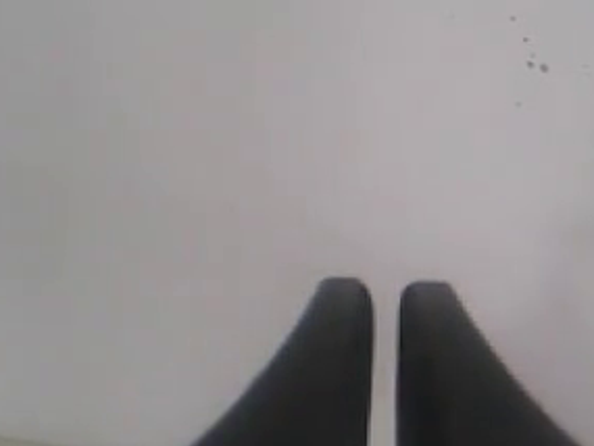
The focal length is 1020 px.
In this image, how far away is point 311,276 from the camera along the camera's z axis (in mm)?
579

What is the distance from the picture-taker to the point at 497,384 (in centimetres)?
9.7

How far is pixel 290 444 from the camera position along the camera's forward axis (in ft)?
0.269

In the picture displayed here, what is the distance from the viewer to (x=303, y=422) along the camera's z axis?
0.086 meters
